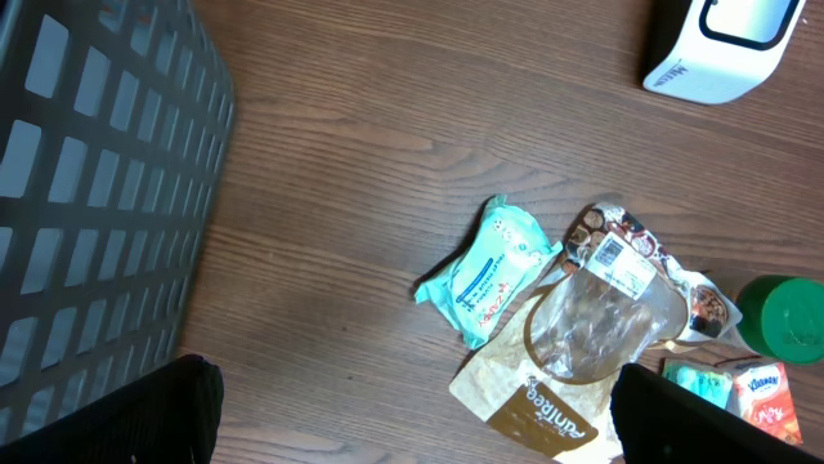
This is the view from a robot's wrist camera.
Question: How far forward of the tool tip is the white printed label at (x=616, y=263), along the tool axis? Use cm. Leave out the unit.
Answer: 23.6

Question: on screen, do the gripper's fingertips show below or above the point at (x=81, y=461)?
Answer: above

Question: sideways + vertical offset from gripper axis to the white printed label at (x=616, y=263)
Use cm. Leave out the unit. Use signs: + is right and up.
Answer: 17.2, -10.7

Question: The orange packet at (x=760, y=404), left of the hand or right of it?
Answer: right

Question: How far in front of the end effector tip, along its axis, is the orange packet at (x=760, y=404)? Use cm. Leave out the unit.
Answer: 19.6

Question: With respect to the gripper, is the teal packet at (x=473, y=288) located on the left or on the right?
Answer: right

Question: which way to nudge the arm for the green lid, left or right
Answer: right

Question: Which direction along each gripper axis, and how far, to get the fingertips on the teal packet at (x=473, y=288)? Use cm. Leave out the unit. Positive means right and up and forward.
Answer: 5.0, -12.5, 22.6

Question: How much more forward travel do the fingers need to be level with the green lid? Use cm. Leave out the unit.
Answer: 19.0

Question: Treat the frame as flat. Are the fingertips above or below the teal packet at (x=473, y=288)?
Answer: below

